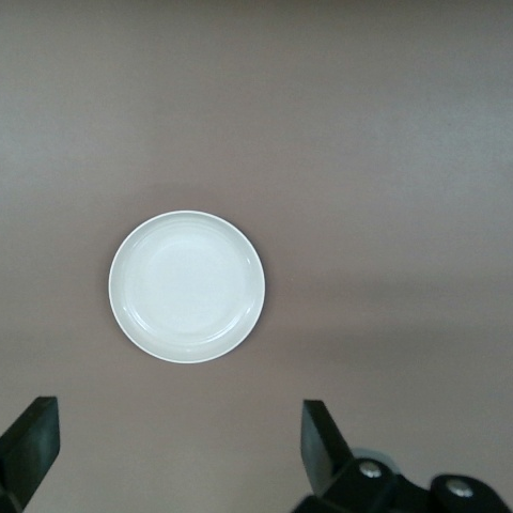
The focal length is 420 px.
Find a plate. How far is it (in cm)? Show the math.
Pixel: (185, 278)
Edges: (109, 286), (264, 286)
Size in pixels = 264 - 109 = 155 px
True size ≈ 19.8 cm
Depth = focal length · true size / size in pixels = 420 · 19.8 / 155 = 53.7 cm
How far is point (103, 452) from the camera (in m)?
0.585
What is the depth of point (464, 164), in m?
0.522
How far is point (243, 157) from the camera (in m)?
0.524
